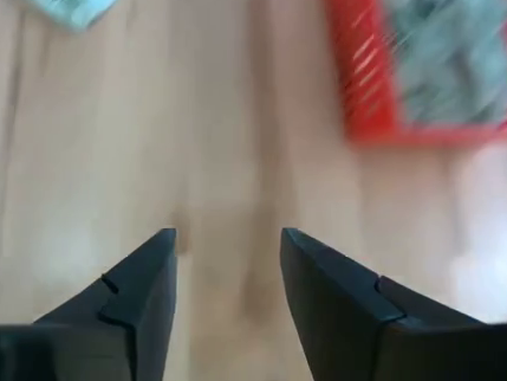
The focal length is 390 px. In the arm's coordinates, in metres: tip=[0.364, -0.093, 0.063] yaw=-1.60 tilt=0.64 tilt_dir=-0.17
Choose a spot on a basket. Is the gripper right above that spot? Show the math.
Basket: pixel (457, 62)
Going straight down, the gripper lands at: (207, 266)
Gap right in the picture ≈ 0.119 m
Gap up in the picture ≈ 0.097 m
Picture right, in the arm's axes = (cos(yaw), sin(yaw)) = (cos(-1.60), sin(-1.60)) = (-0.029, -1.000)
Picture up, in the arm's axes = (-sin(yaw), cos(yaw)) = (1.000, -0.029)
Move = gap right * picture right + gap up * picture up = 0.119 * (-0.029, -1.000) + 0.097 * (1.000, -0.029) = (0.094, -0.122) m
New position = tip + move = (0.364, -0.093) + (0.094, -0.122) = (0.458, -0.215) m
Length of the move = sqrt(0.094^2 + (-0.122)^2) = 0.154 m
Lined up (within 0.02 m)? 0.154 >= 0.02, so no
